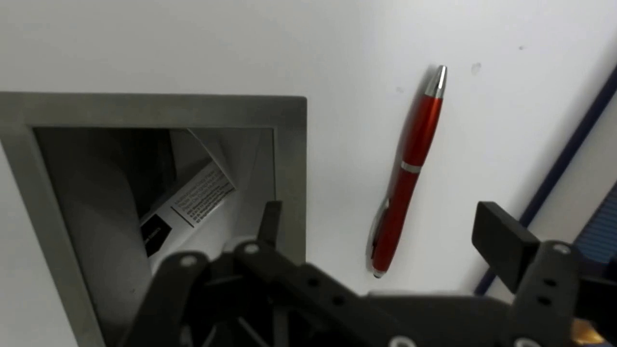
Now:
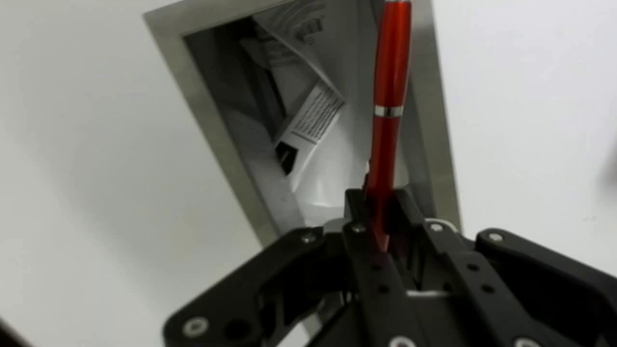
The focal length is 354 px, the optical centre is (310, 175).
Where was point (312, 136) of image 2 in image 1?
[191, 217]
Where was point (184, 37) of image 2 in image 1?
[33, 128]
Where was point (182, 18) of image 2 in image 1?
[33, 110]
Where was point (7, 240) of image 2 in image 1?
out of view
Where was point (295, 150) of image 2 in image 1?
[168, 228]
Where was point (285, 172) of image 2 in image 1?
[148, 253]
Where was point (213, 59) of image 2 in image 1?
[75, 143]
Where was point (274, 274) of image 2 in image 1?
on the gripper
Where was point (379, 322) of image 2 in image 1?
on the gripper
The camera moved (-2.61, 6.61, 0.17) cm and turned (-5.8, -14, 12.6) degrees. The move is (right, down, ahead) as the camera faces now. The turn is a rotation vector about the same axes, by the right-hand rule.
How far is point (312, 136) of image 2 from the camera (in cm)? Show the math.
In image 1: (191, 217)
Lens distortion: small
With the camera's turn undone = (191, 217) rotated by (5.8, 14, -12.6) degrees = (289, 194)
Disparity in y = 194 − 136 = 58 px
Pixels from centre = 194 − 175 = 19 px
Depth = (focal length × move down − pixels from centre × move ahead) / disparity = (354 × 6.61 − 19 × 0.17) / 58 = (2339.94 − 3.23) / 58 = 2336.71 / 58 = 40.3 cm
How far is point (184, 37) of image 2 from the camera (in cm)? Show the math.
In image 1: (33, 128)
Lens distortion: small
With the camera's turn undone = (33, 128) rotated by (5.8, 14, -12.6) degrees = (143, 146)
Disparity in y = 146 − 37 = 109 px
Pixels from centre = 146 − 175 = -29 px
Depth = (focal length × move down − pixels from centre × move ahead) / disparity = (354 × 6.61 − (-29) × 0.17) / 109 = (2339.94 − (-4.93)) / 109 = 2344.87 / 109 = 21.5 cm
